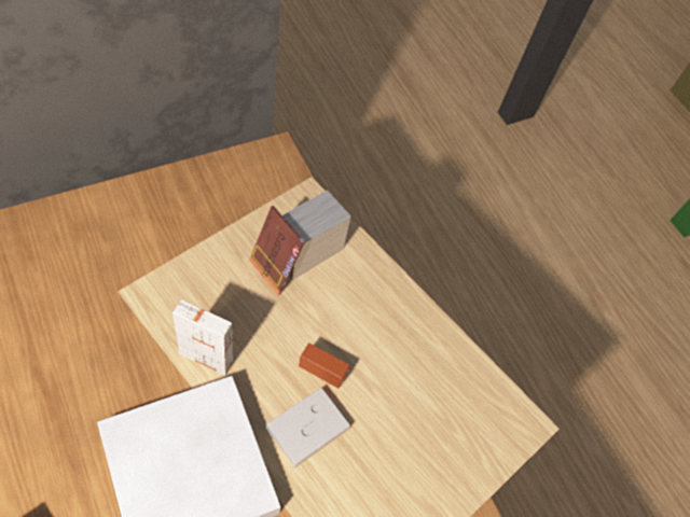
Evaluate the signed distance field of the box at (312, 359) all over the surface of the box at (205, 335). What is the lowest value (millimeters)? About 79 mm.
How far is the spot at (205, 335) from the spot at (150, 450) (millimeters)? About 135 mm.
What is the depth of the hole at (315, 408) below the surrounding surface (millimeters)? About 4 mm.
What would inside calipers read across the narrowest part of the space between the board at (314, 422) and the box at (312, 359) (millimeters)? About 15 mm.
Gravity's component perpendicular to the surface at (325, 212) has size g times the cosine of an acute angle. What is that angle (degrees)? About 0°.
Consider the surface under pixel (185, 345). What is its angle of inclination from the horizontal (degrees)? About 90°.
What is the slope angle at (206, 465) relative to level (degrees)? About 0°.
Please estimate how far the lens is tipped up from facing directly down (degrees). About 33°.
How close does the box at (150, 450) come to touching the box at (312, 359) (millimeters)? About 83 mm.
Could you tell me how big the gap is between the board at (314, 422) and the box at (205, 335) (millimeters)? About 82 mm.
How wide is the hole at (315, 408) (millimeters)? About 10 mm.
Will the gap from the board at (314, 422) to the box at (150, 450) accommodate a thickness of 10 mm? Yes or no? Yes.
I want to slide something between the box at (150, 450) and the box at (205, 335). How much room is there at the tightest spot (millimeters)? About 16 mm.
